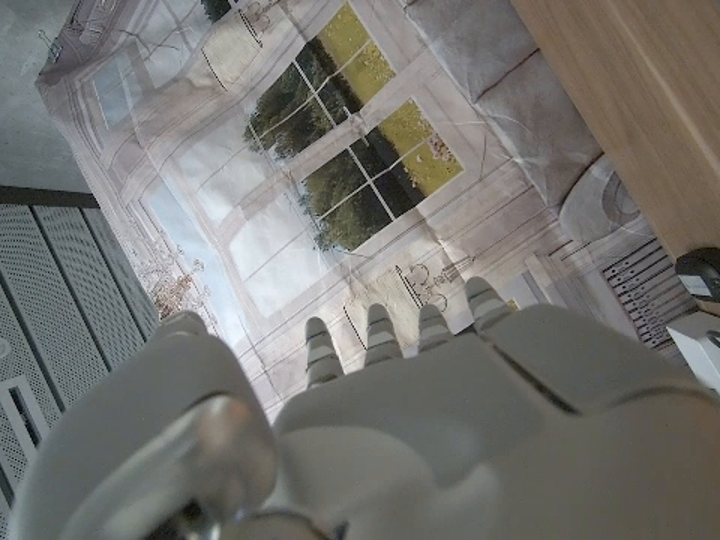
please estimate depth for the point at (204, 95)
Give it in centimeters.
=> 65.3 centimeters
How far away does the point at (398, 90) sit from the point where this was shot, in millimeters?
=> 558 millimeters
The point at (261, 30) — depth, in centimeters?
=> 61.8 centimeters
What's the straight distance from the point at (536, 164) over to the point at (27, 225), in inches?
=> 66.4 inches
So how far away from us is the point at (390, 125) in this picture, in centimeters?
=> 55.8 centimeters
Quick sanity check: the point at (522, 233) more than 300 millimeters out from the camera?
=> Yes
